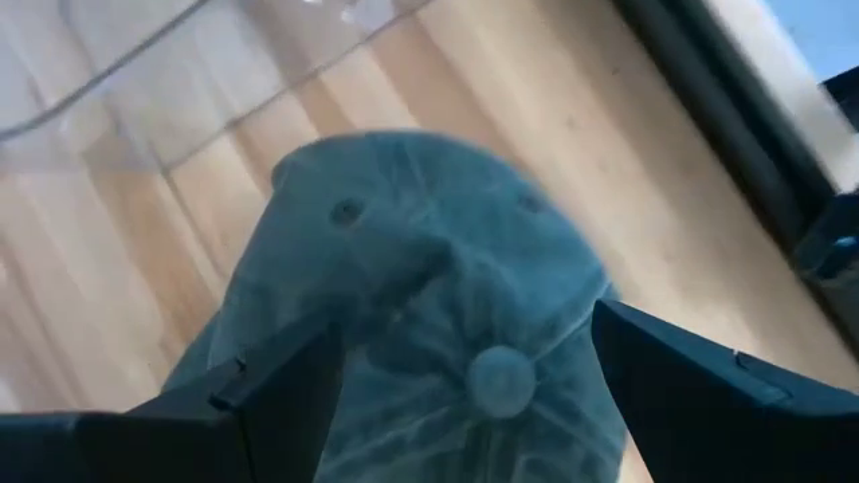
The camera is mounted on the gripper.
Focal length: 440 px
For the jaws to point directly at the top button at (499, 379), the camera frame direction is down.
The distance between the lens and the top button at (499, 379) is 0.112 m.
